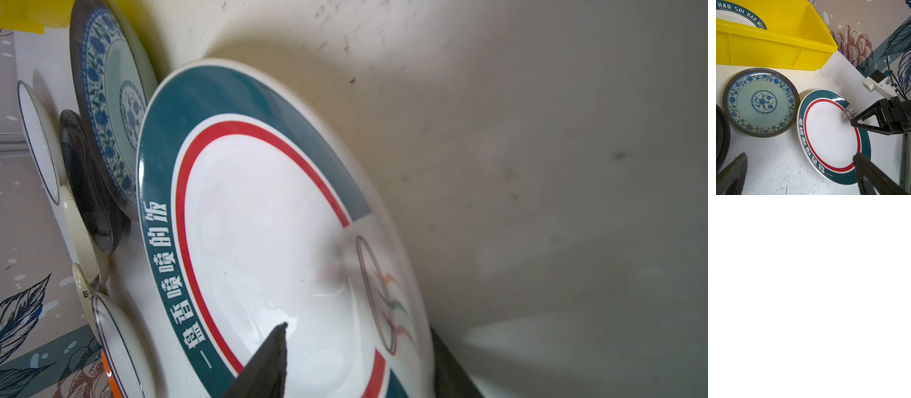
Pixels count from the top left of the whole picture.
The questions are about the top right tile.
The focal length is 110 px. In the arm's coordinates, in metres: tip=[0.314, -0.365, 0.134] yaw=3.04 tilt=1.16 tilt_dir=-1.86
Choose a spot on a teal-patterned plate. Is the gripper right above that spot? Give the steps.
Teal-patterned plate: at (761, 102)
Spot straight below the gripper: (771, 171)
Gap right in the picture ≈ -0.038 m
Gap up in the picture ≈ 0.114 m
Picture right, in the arm's axes = (cos(yaw), sin(yaw)) = (cos(3.04), sin(3.04)) = (-0.995, 0.101)
Picture up, in the arm's axes = (-sin(yaw), cos(yaw)) = (-0.101, -0.995)
Move = gap right · picture right + gap up · picture up = -0.038 · (-0.995, 0.101) + 0.114 · (-0.101, -0.995) = (0.026, -0.117) m
Target = tip + move = (0.314, -0.365) + (0.026, -0.117) = (0.340, -0.482) m
Length of the move = √(0.026² + (-0.117)²) = 0.120 m
Lined up (within 0.02 m)? 0.120 ≥ 0.02, so no
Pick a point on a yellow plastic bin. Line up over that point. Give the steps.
Yellow plastic bin: at (746, 50)
Spot straight below the gripper: (771, 171)
Gap right in the picture ≈ -0.091 m
Gap up in the picture ≈ 0.192 m
Picture right, in the arm's axes = (cos(yaw), sin(yaw)) = (cos(3.04), sin(3.04)) = (-0.995, 0.101)
Picture up, in the arm's axes = (-sin(yaw), cos(yaw)) = (-0.101, -0.995)
Move = gap right · picture right + gap up · picture up = -0.091 · (-0.995, 0.101) + 0.192 · (-0.101, -0.995) = (0.071, -0.200) m
Target = tip + move = (0.314, -0.365) + (0.071, -0.200) = (0.385, -0.565) m
Length of the move = √(0.071² + (-0.200)²) = 0.212 m
Lined up already (within 0.02 m)? 0.212 ≥ 0.02, so no
